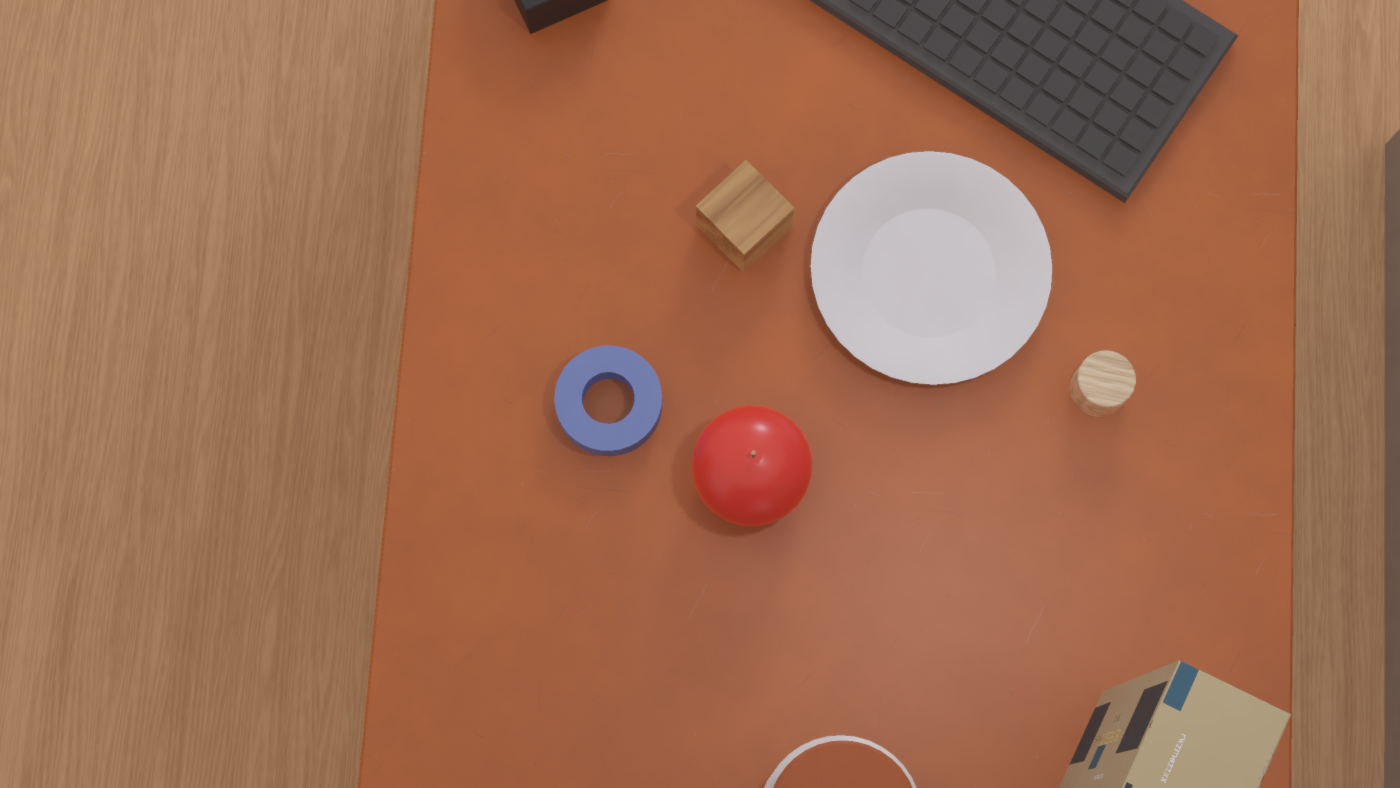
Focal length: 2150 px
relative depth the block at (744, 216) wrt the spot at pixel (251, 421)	-0.69 m.
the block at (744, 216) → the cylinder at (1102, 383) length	0.24 m.
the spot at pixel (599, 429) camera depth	1.30 m.
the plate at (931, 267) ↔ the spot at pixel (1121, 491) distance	0.18 m.
